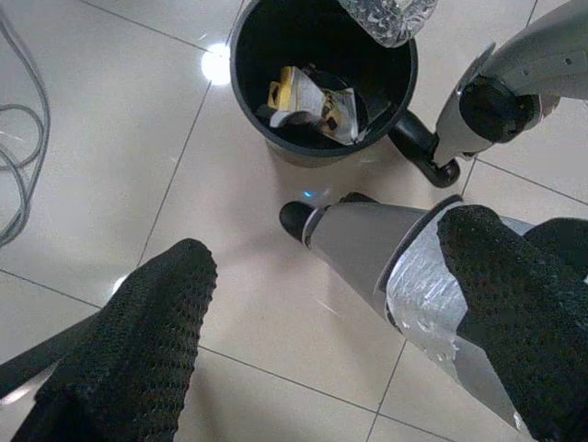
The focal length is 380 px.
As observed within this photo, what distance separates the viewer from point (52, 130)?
68.2 cm

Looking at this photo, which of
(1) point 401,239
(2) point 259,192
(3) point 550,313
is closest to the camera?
(3) point 550,313

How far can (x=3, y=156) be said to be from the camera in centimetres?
67.8

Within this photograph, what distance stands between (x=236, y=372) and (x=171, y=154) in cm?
41.6

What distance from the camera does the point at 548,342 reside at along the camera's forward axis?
63 mm

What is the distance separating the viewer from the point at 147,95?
0.688 metres

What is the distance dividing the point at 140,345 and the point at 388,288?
157mm

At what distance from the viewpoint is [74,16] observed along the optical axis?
687 millimetres

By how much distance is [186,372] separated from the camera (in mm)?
86

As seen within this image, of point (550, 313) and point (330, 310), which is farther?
point (330, 310)

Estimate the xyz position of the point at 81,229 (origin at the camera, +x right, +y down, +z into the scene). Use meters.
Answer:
(-0.384, 0.016, 0.680)

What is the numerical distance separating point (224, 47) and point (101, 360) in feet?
2.383

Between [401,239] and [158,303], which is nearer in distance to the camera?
[158,303]

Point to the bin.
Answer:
(253, 110)

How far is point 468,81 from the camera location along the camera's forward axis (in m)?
0.417

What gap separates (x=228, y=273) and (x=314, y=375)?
0.803 ft

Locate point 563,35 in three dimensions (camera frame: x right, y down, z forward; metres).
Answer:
(0.208, -0.143, 0.286)

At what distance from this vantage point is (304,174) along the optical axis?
2.276ft
